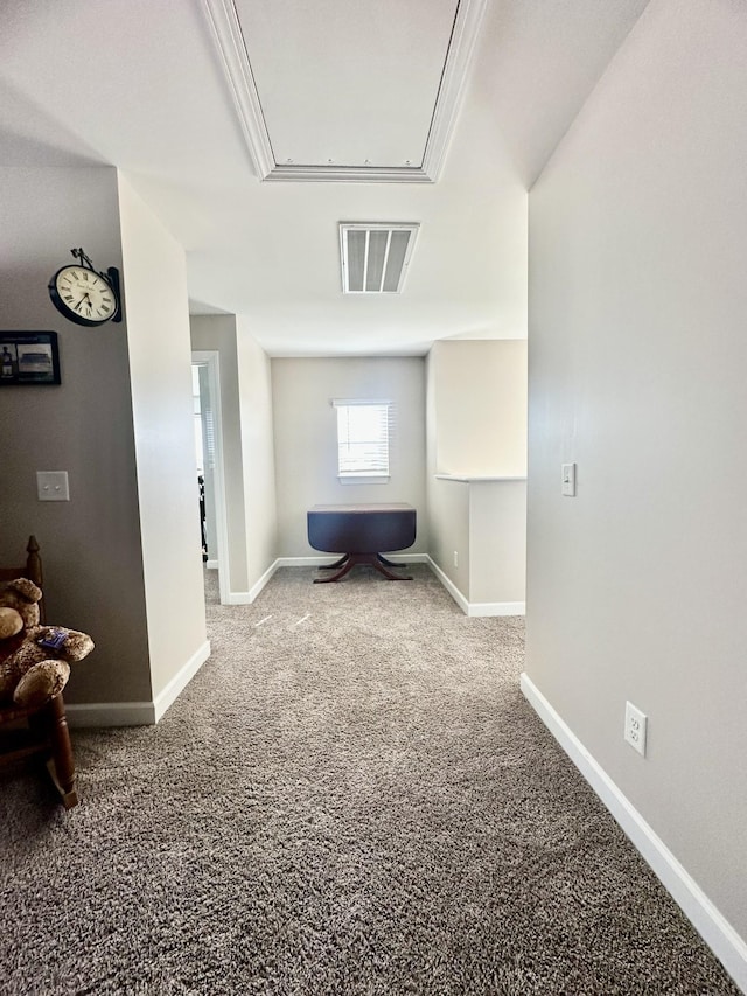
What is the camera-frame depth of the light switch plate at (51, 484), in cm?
177.2
